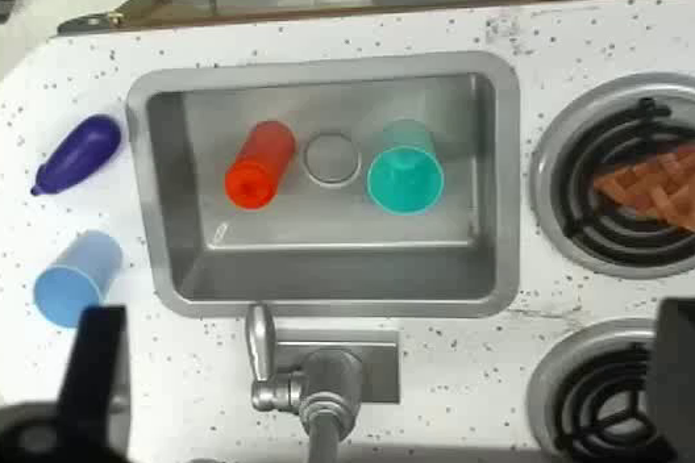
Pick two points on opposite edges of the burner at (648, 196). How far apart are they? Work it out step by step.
Physical span ≈ 10.3 cm
Edge pixels: (605, 118), (683, 260)
Span in pixels = √((683 − 605)² + (260 − 118)²) = 162 px
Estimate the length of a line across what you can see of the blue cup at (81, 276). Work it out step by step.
Physical span ≈ 7.2 cm
Edge pixels: (43, 315), (116, 242)
Span in pixels = √((116 − 43)² + (315 − 242)²) = 103 px
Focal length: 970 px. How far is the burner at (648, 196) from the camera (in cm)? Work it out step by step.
Distance = focal length × physical span / span in pixels = 970 × 10.3 / 162 = 61.7 cm
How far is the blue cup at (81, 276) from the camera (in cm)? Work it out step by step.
Distance = focal length × physical span / span in pixels = 970 × 7.2 / 103 = 67.8 cm
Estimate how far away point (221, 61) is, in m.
0.623
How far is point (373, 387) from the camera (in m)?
0.685
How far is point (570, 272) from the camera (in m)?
0.622
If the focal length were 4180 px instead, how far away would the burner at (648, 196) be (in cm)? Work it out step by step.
Distance = focal length × physical span / span in pixels = 4180 × 10.3 / 162 = 265.8 cm
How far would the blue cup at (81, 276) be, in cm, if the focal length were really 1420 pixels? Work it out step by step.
Distance = focal length × physical span / span in pixels = 1420 × 7.2 / 103 = 99.3 cm
